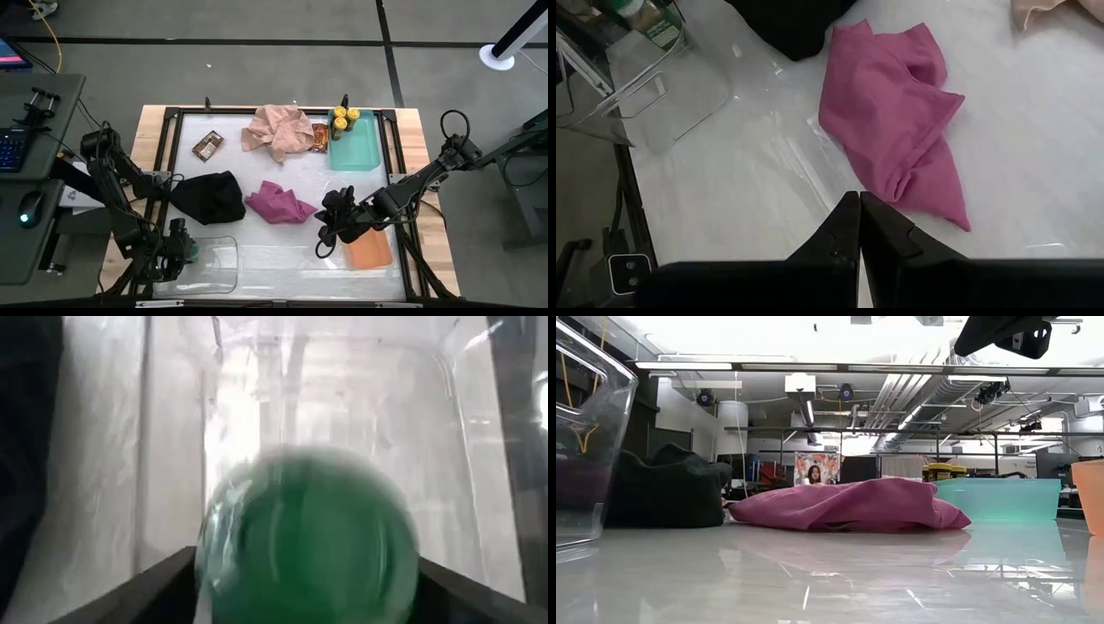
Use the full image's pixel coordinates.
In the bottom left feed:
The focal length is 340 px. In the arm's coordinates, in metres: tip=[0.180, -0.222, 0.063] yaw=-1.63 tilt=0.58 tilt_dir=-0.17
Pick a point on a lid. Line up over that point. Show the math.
Lid: at (309, 554)
Spot straight below the gripper: (295, 564)
Gap right in the image ≈ -0.001 m
Gap up in the image ≈ 0.001 m
Image right, in the arm's axes = (cos(yaw), sin(yaw)) = (cos(-1.63), sin(-1.63)) = (-0.059, -0.998)
Image up, in the arm's axes = (-sin(yaw), cos(yaw)) = (0.998, -0.059)
Move = gap right × image right + gap up × image up = -0.001 × (-0.059, -0.998) + 0.001 × (0.998, -0.059) = (0.001, 0.001) m
New position = tip + move = (0.180, -0.222) + (0.001, 0.001) = (0.181, -0.221) m
Distance to move = √(0.001² + 0.001²) = 0.001 m
Lined up before the move (within 0.02 m)? 0.001 < 0.02, so yes
